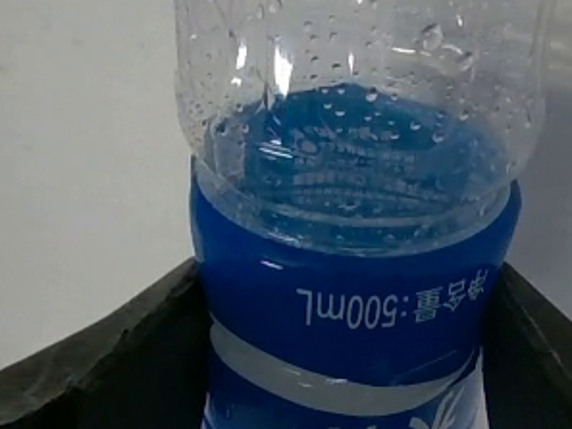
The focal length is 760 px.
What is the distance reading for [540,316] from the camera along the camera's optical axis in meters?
0.108

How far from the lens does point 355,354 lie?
124mm

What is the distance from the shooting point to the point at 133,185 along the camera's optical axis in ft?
0.835

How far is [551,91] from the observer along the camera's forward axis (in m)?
0.177

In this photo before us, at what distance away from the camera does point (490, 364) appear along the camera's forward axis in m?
0.128

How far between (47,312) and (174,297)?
192mm

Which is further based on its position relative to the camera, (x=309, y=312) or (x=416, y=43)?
(x=416, y=43)

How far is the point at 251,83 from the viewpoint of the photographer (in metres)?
0.205

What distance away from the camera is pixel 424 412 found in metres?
0.134

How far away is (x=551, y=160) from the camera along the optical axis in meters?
0.184

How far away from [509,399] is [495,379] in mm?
13

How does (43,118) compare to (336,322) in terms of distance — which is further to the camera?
(43,118)

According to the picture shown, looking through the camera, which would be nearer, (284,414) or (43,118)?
(284,414)

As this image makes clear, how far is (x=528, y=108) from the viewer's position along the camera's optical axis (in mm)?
175

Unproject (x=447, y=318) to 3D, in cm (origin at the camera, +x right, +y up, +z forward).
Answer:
(2.7, -1.7, 12.5)

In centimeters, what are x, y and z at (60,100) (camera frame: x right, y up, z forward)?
(-7.3, 3.7, 25.5)

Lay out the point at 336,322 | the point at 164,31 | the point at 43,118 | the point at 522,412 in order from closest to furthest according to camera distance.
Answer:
the point at 522,412 < the point at 336,322 < the point at 164,31 < the point at 43,118

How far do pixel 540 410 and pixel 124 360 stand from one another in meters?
0.052

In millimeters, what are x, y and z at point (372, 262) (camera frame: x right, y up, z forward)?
(14, -7, 117)

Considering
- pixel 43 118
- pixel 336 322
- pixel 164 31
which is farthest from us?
pixel 43 118

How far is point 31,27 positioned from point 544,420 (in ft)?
0.699
